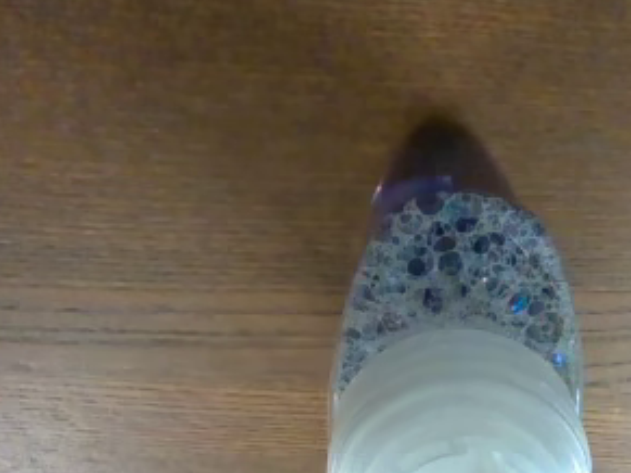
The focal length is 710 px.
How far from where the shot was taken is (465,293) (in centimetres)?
11.4

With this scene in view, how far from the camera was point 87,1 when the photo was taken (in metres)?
0.220

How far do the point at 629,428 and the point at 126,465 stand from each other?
0.581 feet

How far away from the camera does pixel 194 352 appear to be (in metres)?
0.242

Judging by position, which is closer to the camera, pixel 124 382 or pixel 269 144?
pixel 269 144

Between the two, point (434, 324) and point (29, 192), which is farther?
point (29, 192)

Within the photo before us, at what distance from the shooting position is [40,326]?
24.7cm

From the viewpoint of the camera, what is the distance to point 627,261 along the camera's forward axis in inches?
8.39

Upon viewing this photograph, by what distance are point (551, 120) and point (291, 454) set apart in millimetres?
142

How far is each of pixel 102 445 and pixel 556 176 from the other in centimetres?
17.9

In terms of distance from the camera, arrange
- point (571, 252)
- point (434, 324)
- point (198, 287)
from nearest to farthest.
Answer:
point (434, 324) → point (571, 252) → point (198, 287)

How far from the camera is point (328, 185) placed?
0.222m

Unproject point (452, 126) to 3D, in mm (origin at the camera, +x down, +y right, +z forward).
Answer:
(-33, 42, 212)

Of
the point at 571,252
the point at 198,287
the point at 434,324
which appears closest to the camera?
the point at 434,324

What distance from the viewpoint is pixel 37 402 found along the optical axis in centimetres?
25.5

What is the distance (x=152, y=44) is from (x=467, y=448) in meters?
0.168

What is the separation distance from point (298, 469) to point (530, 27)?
165mm

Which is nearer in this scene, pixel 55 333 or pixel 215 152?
pixel 215 152

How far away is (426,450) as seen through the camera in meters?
0.091

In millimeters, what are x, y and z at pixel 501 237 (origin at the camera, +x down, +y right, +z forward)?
(0, 32, 117)

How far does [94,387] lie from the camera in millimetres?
250

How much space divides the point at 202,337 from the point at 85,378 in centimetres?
4.4

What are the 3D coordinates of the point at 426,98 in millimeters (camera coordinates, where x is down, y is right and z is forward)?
(-41, 34, 211)
